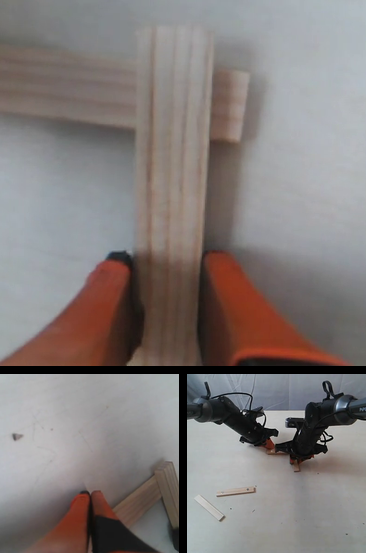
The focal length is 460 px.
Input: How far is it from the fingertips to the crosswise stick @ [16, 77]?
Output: 6.4 centimeters
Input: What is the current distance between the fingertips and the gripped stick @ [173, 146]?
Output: 4.1 centimeters
